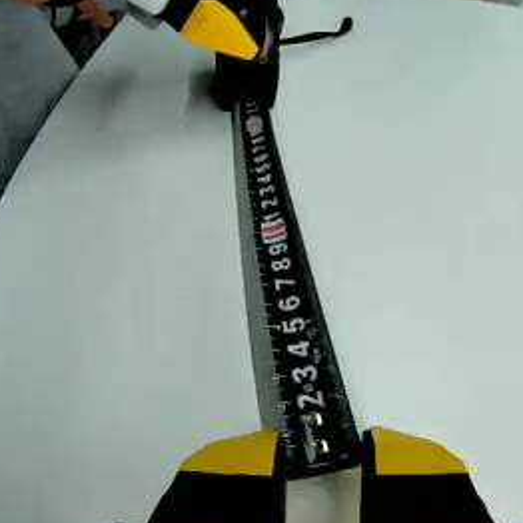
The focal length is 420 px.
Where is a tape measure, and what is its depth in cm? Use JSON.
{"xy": [312, 410], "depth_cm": 12.0}
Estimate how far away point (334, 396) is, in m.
0.124
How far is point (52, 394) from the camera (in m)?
0.127
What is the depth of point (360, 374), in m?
0.147
